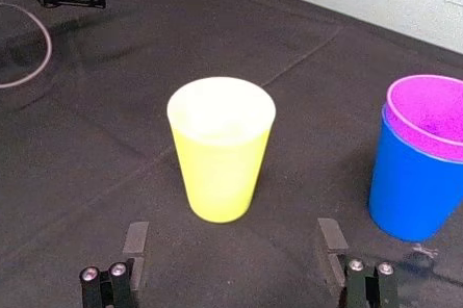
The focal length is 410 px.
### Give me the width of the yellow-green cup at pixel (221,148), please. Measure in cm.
5.6 cm

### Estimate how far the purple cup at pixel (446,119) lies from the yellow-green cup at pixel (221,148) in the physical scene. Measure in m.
0.150 m

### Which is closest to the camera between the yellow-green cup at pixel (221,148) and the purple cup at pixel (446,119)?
the yellow-green cup

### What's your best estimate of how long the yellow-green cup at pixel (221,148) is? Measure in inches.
3.7 in

